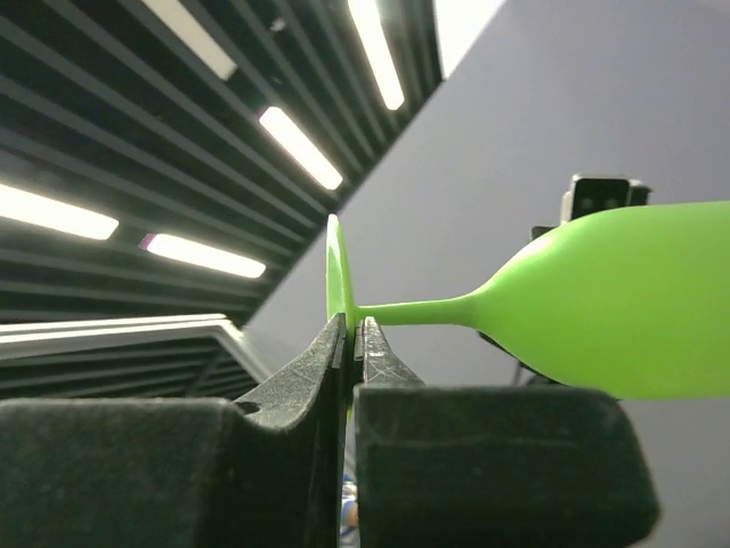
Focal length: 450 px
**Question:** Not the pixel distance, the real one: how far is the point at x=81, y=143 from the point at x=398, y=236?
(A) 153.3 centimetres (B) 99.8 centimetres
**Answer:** (A) 153.3 centimetres

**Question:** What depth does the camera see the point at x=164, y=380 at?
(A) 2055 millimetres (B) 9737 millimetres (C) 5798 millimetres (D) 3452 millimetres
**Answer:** (D) 3452 millimetres

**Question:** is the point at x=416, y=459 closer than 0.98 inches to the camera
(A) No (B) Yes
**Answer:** (A) No

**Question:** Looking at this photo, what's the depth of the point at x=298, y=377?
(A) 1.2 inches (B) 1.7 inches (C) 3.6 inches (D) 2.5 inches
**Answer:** (C) 3.6 inches

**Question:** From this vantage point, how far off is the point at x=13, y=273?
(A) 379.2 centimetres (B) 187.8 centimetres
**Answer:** (B) 187.8 centimetres

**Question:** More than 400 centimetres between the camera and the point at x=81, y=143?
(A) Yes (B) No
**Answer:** (B) No

